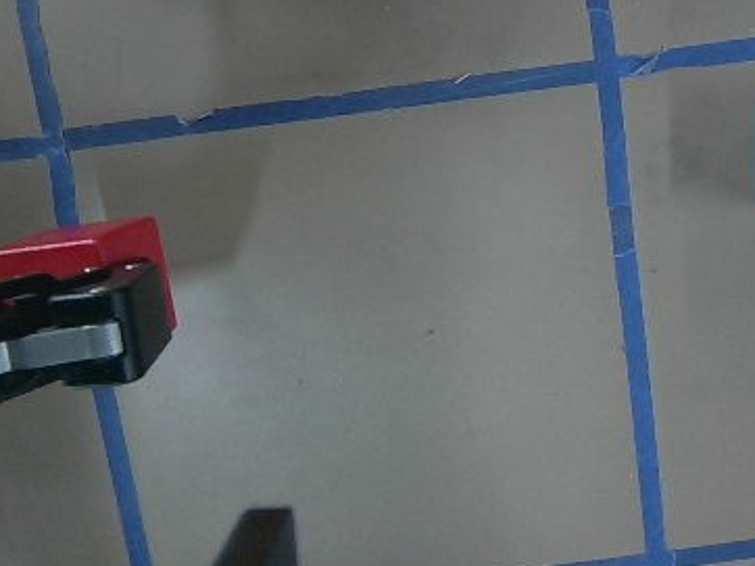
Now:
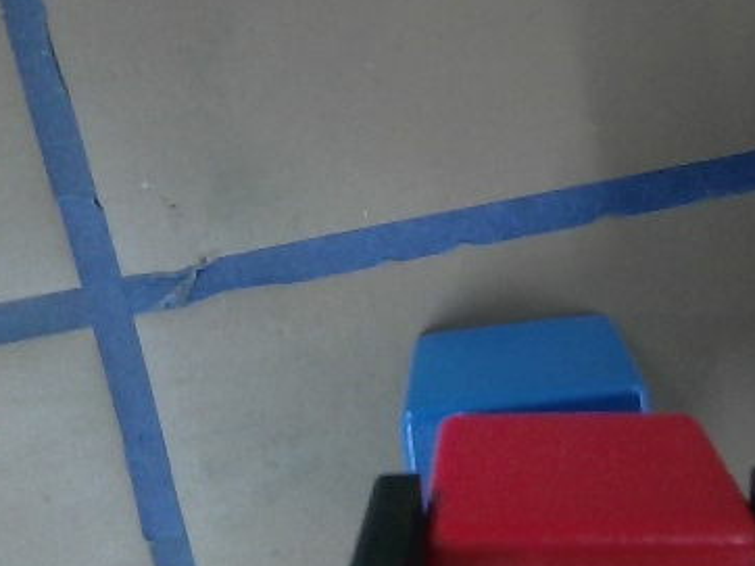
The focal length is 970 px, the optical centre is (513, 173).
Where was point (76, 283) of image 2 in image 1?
[591, 57]
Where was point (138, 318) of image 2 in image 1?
[622, 80]
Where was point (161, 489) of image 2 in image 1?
[620, 178]
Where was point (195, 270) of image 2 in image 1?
[656, 55]
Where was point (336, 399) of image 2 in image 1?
[722, 134]
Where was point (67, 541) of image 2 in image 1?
[565, 204]
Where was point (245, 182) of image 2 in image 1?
[689, 8]
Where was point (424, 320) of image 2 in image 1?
out of view
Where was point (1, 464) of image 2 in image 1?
[536, 157]
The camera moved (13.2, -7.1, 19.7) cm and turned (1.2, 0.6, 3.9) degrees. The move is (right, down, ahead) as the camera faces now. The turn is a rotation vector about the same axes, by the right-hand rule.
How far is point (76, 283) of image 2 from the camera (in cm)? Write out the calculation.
In image 1: (591, 57)
Lens distortion: small
Corrected for the turn = (591, 57) rotated by (-1.2, -0.6, -3.9) degrees = (573, 73)
Disparity in x = 573 − 76 = 497 px
Pixels from centre = 573 − 513 = 60 px
Depth = (focal length × move right − pixels from centre × move ahead) / disparity = (970 × 13.2 − 60 × 19.7) / 497 = (12804 − 1182) / 497 = 11622 / 497 = 23.4 cm
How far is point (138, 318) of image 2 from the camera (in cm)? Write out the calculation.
In image 1: (622, 80)
Lens distortion: small
Corrected for the turn = (622, 80) rotated by (-1.2, -0.6, -3.9) degrees = (606, 94)
Disparity in x = 606 − 138 = 468 px
Pixels from centre = 606 − 513 = 93 px
Depth = (focal length × move right − pixels from centre × move ahead) / disparity = (970 × 13.2 − 93 × 19.7) / 468 = (12804 − 1832.1) / 468 = 10971.9 / 468 = 23.4 cm
